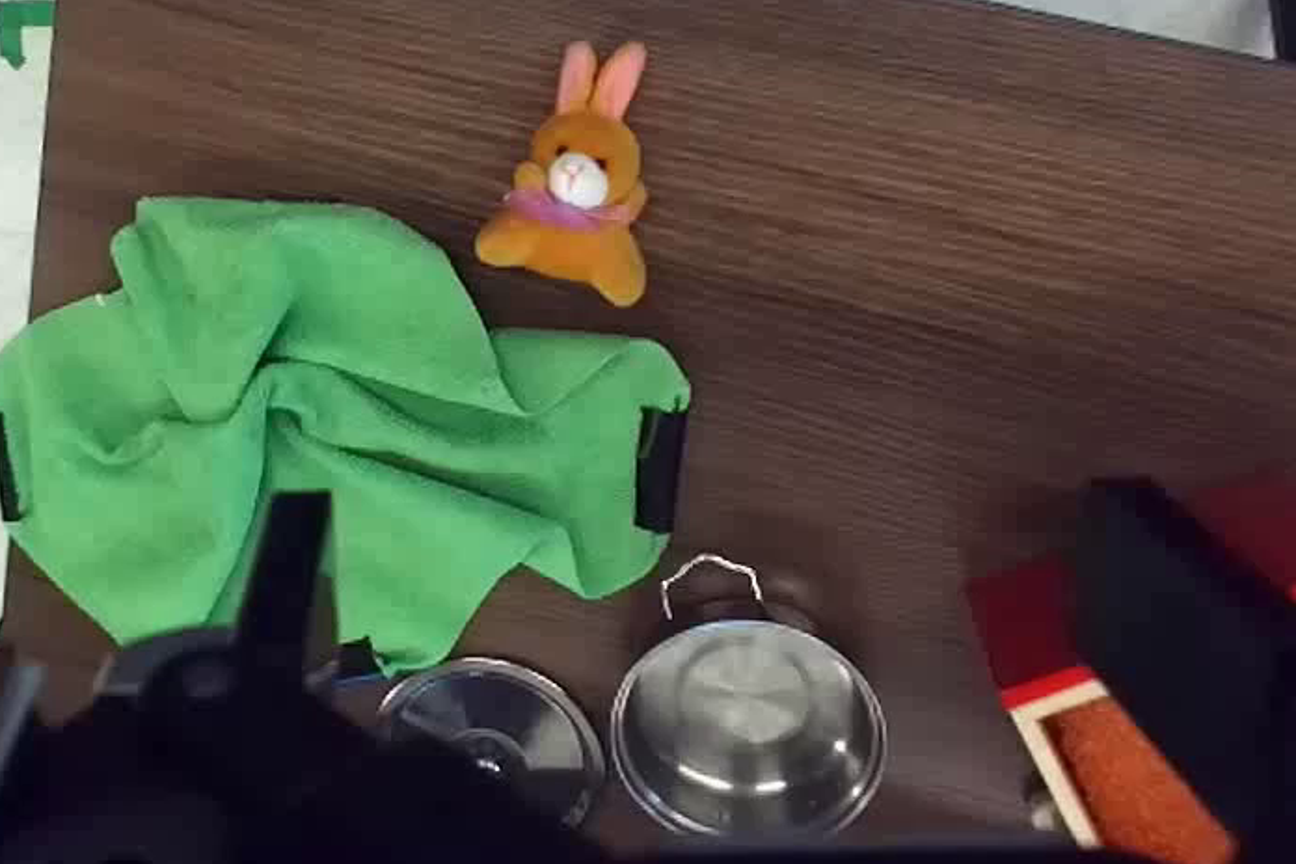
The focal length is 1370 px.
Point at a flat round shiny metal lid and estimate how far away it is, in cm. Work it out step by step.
Pixel: (518, 721)
Endpoints: (408, 677), (604, 771)
Apparent size = sqrt((604 - 408)**2 + (771 - 677)**2) = 217 px
True size ~ 8.9 cm
Depth = focal length * true size / apparent size = 1370 * 8.9 / 217 = 56.2 cm
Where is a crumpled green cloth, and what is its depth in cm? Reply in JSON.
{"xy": [406, 421], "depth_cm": 51.0}
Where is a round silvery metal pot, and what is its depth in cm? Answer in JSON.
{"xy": [753, 729], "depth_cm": 53.8}
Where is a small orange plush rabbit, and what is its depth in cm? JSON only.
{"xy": [574, 192], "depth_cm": 44.1}
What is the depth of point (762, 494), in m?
0.51
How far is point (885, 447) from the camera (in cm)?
49.3
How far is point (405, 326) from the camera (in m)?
0.50
